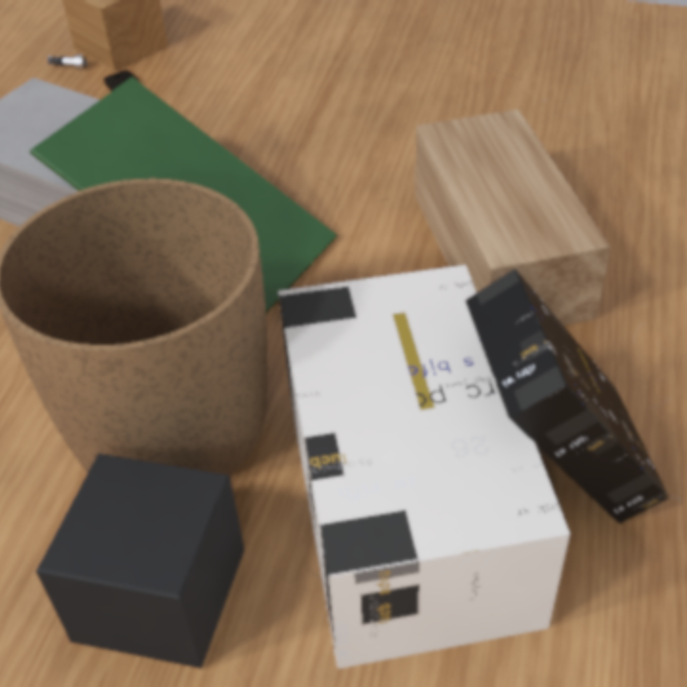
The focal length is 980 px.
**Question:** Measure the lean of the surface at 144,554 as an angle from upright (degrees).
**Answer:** 90

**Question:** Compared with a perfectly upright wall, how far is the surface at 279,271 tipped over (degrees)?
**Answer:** 65

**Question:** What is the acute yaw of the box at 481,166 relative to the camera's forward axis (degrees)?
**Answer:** 11

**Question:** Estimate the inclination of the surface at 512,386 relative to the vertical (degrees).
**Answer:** 56

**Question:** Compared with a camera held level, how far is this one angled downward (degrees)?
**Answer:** 45

